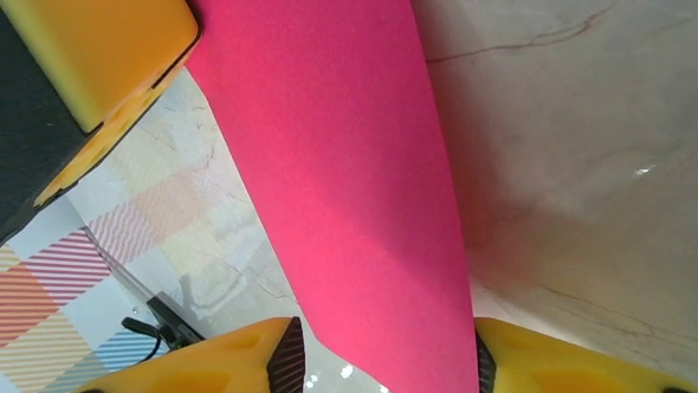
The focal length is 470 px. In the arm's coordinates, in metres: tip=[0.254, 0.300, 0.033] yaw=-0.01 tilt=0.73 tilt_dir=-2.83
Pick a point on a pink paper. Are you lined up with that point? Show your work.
Pink paper: pixel (309, 68)
Going straight down, the gripper lands at: (432, 282)
Error right in the picture ≈ -0.035 m
Error up in the picture ≈ 0.041 m
Picture right, in the arm's axes = (cos(yaw), sin(yaw)) = (cos(-0.01), sin(-0.01)) = (1.000, -0.010)
Picture up, in the arm's axes = (-sin(yaw), cos(yaw)) = (0.010, 1.000)
Move = error right · picture right + error up · picture up = -0.035 · (1.000, -0.010) + 0.041 · (0.010, 1.000) = (-0.035, 0.041) m
New position = tip + move = (0.254, 0.300) + (-0.035, 0.041) = (0.219, 0.341) m
Distance to move = √((-0.035)² + 0.041²) = 0.054 m
Lined up (within 0.02 m)? 0.054 ≥ 0.02, so no
